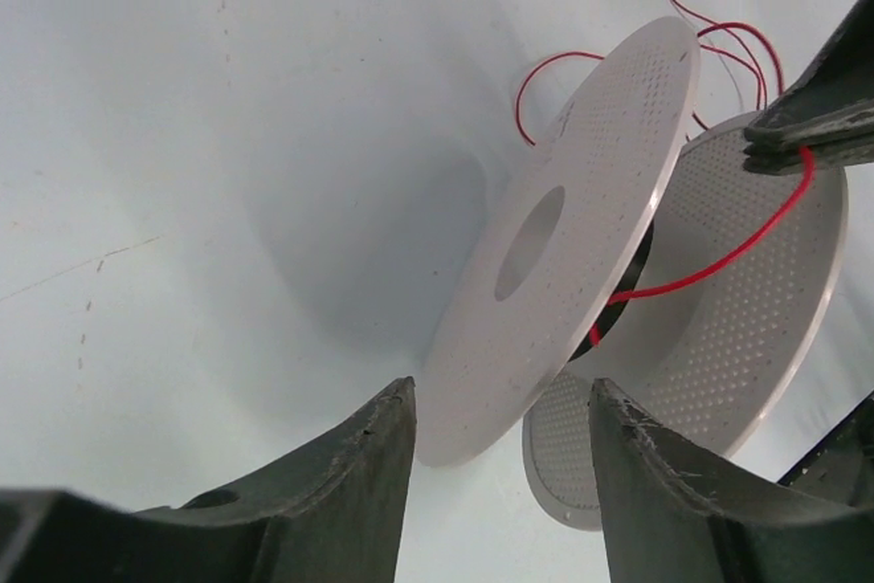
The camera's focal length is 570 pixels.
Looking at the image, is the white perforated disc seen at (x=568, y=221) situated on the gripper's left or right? right
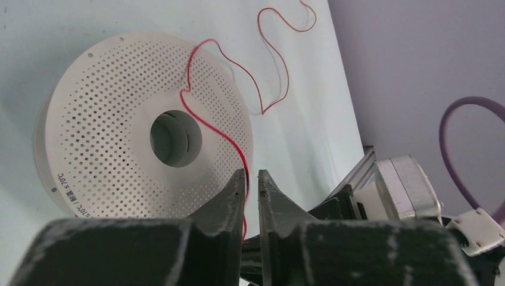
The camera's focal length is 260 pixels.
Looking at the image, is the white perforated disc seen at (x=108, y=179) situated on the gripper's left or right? left
